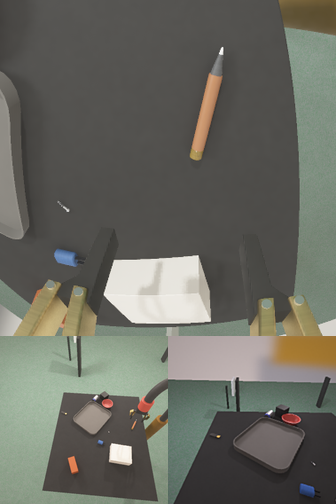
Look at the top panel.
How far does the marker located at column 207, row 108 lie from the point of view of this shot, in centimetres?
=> 20.1 cm
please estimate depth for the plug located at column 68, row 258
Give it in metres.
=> 0.351 m
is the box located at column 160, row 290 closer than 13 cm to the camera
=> no
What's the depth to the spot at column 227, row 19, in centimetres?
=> 16.7 cm
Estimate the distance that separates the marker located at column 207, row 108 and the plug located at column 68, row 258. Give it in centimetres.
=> 31.2 cm
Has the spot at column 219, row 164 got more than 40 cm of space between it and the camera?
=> no
